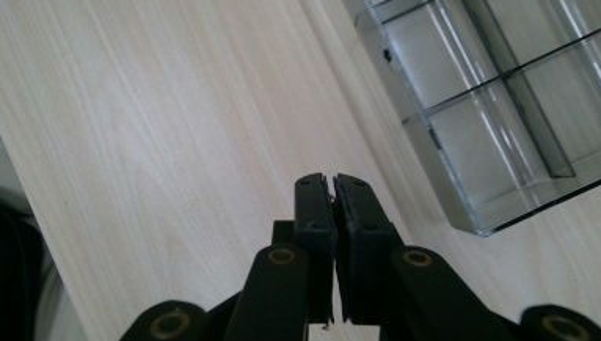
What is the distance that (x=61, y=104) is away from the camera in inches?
7.99

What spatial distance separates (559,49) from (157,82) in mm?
228

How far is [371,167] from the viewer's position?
0.196 metres

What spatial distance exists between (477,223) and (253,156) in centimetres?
12.0

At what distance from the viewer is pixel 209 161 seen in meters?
0.199

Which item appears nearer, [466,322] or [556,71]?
[466,322]

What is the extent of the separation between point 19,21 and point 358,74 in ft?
0.689

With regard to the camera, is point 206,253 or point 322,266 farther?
point 206,253

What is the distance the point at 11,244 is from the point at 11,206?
3.1cm

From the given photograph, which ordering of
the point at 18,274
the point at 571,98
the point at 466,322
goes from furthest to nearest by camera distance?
the point at 18,274 → the point at 571,98 → the point at 466,322

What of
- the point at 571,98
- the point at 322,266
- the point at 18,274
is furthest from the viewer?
the point at 18,274

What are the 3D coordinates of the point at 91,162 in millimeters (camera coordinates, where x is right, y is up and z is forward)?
(-125, 5, 200)

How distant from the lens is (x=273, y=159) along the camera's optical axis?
0.649ft

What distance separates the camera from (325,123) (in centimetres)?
19.8

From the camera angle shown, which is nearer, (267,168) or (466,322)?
(466,322)

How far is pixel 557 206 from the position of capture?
0.626ft

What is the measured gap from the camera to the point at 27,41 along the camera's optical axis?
20.6 centimetres

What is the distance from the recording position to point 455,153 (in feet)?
0.637

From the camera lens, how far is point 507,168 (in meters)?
0.192

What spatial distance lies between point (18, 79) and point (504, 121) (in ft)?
0.949

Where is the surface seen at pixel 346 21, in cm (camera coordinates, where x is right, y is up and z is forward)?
(2.7, 8.7, 20.1)

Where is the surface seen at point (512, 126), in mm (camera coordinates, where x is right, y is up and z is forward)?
(119, 25, 193)

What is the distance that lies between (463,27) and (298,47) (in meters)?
0.095
